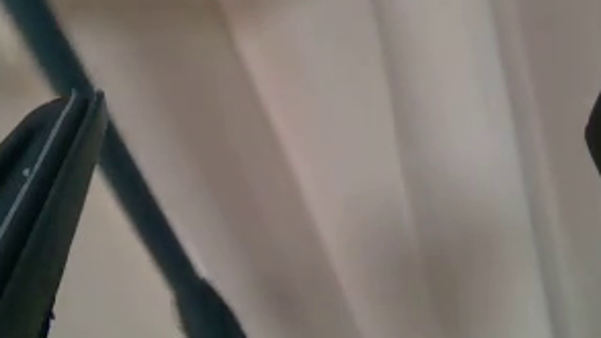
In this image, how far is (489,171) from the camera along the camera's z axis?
525mm

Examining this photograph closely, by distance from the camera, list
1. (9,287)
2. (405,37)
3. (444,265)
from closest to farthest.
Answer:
(9,287) → (405,37) → (444,265)

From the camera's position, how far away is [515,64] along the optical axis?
0.570 metres

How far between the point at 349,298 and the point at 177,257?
0.386 meters

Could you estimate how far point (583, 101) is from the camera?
1.929 ft

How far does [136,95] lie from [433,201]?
25.9cm

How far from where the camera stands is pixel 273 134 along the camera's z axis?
1.957 feet

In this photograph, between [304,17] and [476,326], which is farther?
[476,326]

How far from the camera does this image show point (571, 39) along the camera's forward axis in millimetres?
551

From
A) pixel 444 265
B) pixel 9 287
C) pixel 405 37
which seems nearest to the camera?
pixel 9 287

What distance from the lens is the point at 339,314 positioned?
2.422ft

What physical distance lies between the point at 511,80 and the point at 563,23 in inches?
2.51

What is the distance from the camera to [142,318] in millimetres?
677

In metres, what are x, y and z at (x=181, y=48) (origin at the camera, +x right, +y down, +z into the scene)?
(-0.091, -0.093, 0.504)

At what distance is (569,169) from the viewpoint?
24.90 inches

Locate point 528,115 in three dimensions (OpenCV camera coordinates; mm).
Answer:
(202, -49, 601)

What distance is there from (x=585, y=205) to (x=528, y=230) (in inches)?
4.46

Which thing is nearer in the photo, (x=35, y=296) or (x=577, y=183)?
(x=35, y=296)

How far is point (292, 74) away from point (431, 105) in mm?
123

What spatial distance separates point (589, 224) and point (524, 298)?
10.3cm

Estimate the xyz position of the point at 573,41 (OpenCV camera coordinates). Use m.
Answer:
(0.225, -0.106, 0.553)

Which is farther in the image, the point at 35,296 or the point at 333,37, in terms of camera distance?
the point at 333,37

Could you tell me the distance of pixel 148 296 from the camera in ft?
2.190
